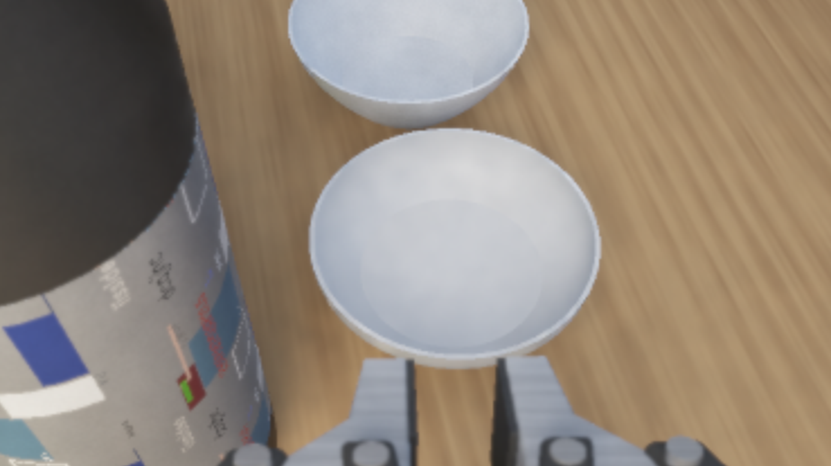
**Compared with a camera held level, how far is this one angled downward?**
About 52°

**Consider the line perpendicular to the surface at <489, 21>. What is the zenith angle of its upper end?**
About 58°

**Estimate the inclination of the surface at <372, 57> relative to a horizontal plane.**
About 1°

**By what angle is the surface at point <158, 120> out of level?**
About 90°

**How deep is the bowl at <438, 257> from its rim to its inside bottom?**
About 0.019 meters

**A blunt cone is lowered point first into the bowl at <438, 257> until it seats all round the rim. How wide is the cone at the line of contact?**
About 0.086 meters

